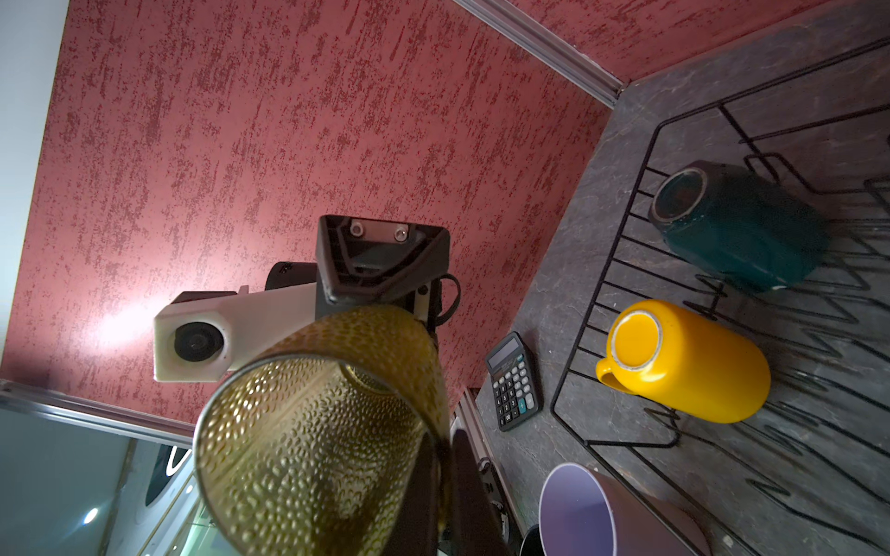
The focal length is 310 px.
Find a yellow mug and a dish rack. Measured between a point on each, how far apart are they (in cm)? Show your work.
Yellow mug: at (675, 360), depth ≈ 24.4 cm
Dish rack: at (804, 454), depth ≈ 24.6 cm
Difference in the image plane ≈ 12.7 cm
Depth difference = 24.6 − 24.4 = 0.2 cm
Straight-line distance = √(difference in the image plane² + depth difference²) = √(12.7² + 0.2²) = 12.7 cm
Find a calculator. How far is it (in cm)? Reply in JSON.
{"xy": [508, 362], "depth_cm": 62.5}
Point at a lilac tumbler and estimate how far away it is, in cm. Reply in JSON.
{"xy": [594, 520], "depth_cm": 30.9}
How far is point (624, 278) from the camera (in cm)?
46.7
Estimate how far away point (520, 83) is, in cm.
65.6
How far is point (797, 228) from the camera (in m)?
0.25
